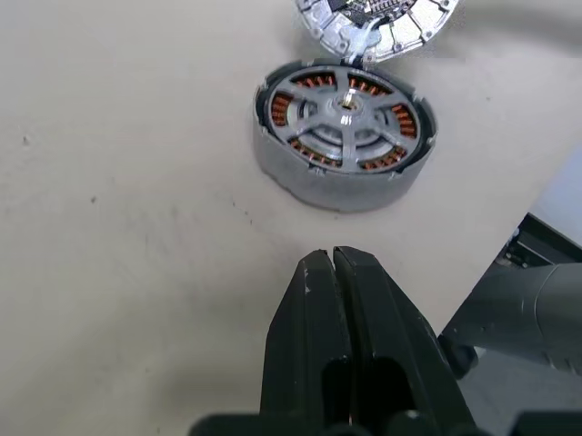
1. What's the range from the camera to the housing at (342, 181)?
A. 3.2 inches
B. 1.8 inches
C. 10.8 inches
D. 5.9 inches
D
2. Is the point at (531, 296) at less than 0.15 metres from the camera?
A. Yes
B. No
B
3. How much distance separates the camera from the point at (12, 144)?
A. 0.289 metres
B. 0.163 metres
B
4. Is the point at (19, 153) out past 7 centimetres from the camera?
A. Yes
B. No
A
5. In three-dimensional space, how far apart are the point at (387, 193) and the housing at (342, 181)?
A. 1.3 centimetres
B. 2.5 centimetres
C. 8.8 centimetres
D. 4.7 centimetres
B
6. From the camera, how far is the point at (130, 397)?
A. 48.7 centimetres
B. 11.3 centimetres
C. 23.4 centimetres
B
